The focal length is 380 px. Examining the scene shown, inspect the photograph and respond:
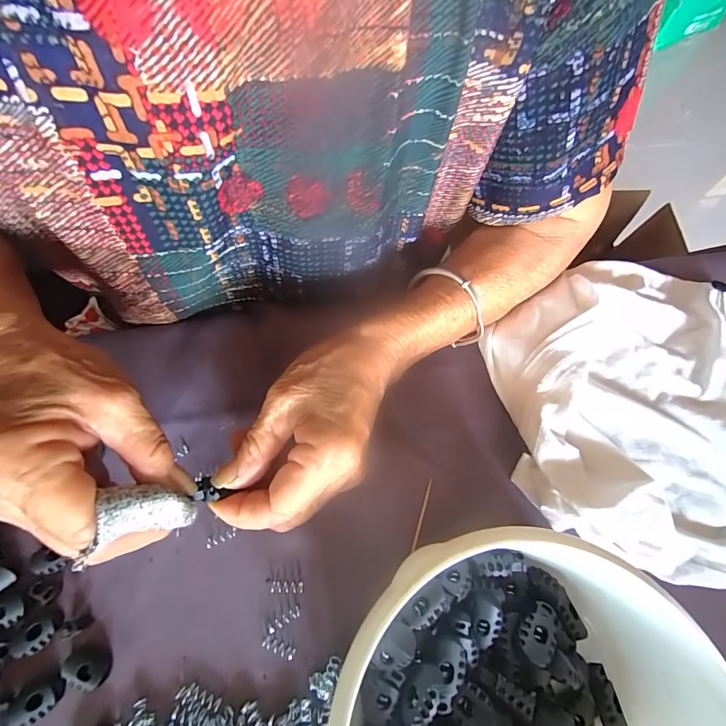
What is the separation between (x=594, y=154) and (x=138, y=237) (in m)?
0.264

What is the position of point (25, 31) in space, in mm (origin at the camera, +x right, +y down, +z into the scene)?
(-118, -116, 135)

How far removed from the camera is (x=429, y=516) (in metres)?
0.240

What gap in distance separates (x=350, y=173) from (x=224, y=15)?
0.081 m

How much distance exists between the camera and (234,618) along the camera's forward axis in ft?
0.712

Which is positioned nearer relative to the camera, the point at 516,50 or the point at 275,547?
the point at 516,50

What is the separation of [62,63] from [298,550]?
0.251 m

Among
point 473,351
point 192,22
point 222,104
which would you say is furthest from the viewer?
point 473,351

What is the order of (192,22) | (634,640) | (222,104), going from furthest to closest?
1. (634,640)
2. (222,104)
3. (192,22)

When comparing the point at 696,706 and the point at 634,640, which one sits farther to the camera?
the point at 634,640

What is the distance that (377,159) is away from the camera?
0.638 ft

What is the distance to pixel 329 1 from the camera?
5.64 inches

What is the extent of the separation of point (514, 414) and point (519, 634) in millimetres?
122

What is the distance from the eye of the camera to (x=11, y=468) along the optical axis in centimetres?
14.0

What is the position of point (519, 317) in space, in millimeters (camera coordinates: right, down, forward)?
(113, -33, 277)

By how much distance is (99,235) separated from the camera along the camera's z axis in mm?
208

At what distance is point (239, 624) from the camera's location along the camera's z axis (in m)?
0.216

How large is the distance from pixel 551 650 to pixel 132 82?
0.997 feet

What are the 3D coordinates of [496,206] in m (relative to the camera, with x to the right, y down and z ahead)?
(0.088, -0.103, 0.255)

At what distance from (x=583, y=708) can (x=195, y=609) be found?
211 mm

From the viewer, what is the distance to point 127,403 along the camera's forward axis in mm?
177

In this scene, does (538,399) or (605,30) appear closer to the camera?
(605,30)

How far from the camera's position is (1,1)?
128 millimetres
